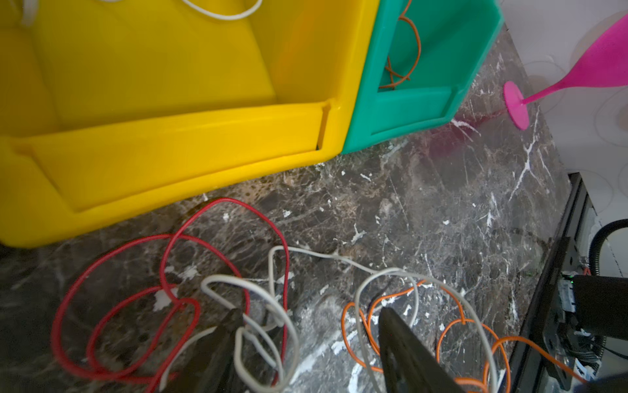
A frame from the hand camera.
Question: tool tip to the yellow bin located at (169, 149), in tool frame
Answer in m.
Answer: 0.045 m left / 0.069 m up / 0.006 m forward.

Question: How far must the end effector travel sideways and vertically to aim directly at the green bin located at (408, 111), in m?
Answer: 0.061 m right / 0.070 m up.

Question: find the forward offset of the green bin located at (408, 111) from the fingertips along the gripper's axis
Answer in m.
Answer: 0.084 m.

